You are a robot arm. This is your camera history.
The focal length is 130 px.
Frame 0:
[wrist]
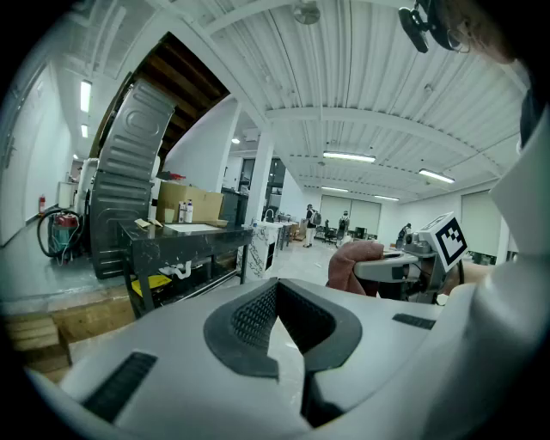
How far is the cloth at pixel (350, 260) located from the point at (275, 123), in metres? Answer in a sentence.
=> The distance from the cloth at pixel (350, 260) to the point at (275, 123) is 3.05 m.
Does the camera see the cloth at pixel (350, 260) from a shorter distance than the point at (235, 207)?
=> Yep.
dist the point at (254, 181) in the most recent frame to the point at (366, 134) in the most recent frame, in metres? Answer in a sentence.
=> Measured point to point, the point at (254, 181) in the most recent frame and the point at (366, 134) in the most recent frame are 2.50 m apart.
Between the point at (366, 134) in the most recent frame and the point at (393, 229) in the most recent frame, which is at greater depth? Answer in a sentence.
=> Between the point at (366, 134) in the most recent frame and the point at (393, 229) in the most recent frame, the greater distance from the camera belongs to the point at (393, 229) in the most recent frame.
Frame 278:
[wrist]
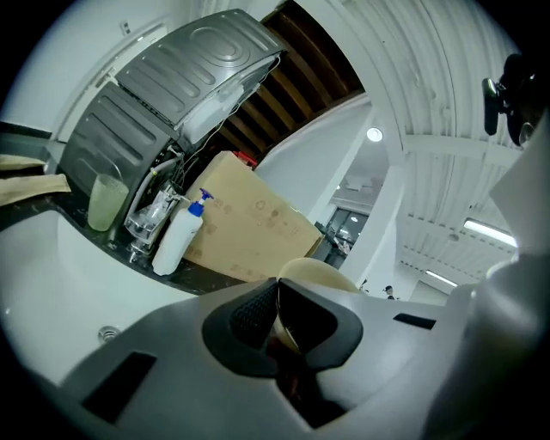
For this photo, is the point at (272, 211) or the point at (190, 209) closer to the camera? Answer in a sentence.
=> Of the point at (272, 211) and the point at (190, 209), the camera is closer to the point at (190, 209).
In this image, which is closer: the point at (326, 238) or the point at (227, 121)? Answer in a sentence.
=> Of the point at (326, 238) and the point at (227, 121), the one in front from the camera's view is the point at (326, 238).
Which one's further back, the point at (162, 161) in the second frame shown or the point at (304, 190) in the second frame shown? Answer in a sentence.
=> Given the point at (162, 161) in the second frame shown and the point at (304, 190) in the second frame shown, the farther one from the lens is the point at (304, 190) in the second frame shown.
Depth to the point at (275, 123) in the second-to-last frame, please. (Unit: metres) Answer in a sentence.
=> In camera coordinates, the point at (275, 123) in the second-to-last frame has a depth of 2.42 m.
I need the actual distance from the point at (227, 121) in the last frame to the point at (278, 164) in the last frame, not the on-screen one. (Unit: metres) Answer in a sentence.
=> The vector from the point at (227, 121) in the last frame to the point at (278, 164) in the last frame has a length of 1.01 m.
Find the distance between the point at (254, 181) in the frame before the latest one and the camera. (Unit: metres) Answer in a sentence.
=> In camera coordinates, the point at (254, 181) in the frame before the latest one has a depth of 2.43 m.
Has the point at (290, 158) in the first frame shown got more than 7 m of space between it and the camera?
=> Nope.
